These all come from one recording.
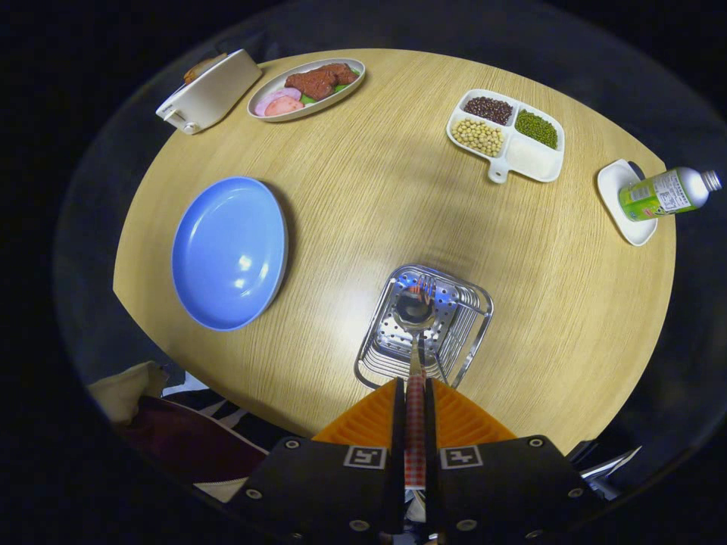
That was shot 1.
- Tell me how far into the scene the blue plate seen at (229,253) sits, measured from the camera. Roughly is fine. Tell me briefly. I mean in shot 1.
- Maybe 290 mm.
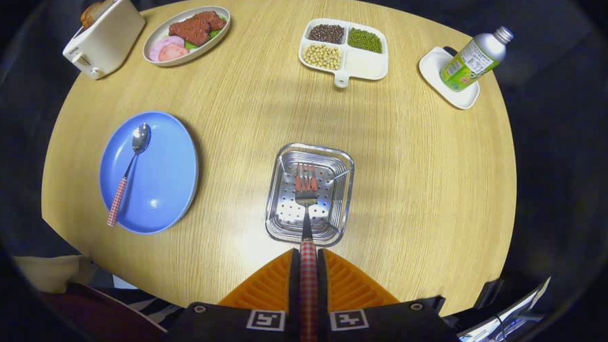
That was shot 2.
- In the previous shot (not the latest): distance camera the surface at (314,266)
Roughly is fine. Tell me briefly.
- Close to 273 mm.
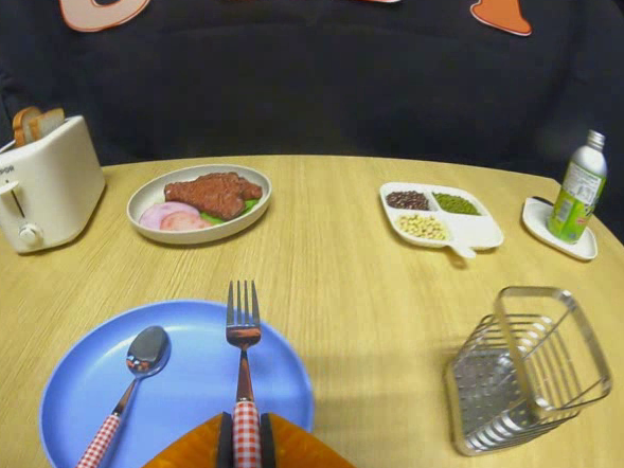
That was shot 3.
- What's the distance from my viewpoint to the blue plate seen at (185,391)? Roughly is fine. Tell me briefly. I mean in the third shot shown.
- Estimated at 221 mm.
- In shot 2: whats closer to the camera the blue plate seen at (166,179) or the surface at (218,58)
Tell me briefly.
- The blue plate seen at (166,179).
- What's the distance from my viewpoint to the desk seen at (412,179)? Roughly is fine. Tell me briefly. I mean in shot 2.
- 301 mm, roughly.
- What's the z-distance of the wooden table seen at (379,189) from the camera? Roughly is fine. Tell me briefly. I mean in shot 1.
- About 265 mm.
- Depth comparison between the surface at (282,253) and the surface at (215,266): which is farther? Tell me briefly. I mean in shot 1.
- Probably the surface at (215,266).
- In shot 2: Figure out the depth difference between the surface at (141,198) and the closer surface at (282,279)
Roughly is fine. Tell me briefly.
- 175 mm behind.
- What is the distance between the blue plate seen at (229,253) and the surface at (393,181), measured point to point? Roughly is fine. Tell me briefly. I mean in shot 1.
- Approximately 227 mm.
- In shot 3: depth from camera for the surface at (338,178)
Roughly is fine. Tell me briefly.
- Roughly 577 mm.
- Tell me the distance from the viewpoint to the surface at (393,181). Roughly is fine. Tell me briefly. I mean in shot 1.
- Depth: 263 mm.
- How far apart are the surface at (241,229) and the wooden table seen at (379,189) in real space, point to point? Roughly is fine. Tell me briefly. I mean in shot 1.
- Just about 180 mm.
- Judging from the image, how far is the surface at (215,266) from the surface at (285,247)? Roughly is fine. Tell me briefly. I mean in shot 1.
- It comes to 127 mm.
